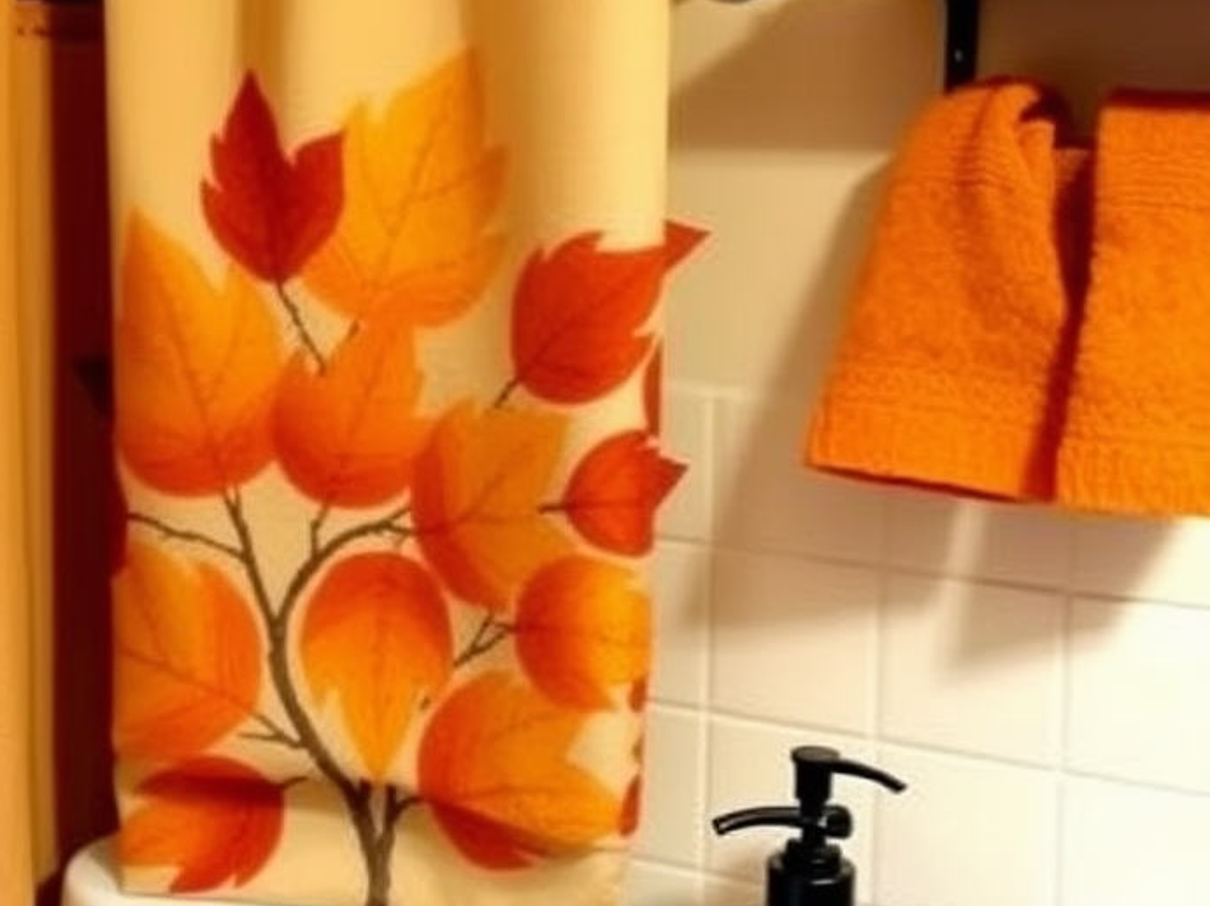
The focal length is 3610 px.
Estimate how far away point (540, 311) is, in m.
2.06
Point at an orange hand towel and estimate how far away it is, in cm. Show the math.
Location: (963, 304)
Edges: (921, 486), (1016, 79)
Span in the image = sqrt((1016 - 921)^2 + (486 - 79)^2) = 418 px
Real span ≈ 23.0 cm
Depth = focal length * real span / span in the image = 3610 * 23.0 / 418 = 198.6 cm
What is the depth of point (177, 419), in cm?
214.6
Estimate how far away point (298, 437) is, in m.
2.14
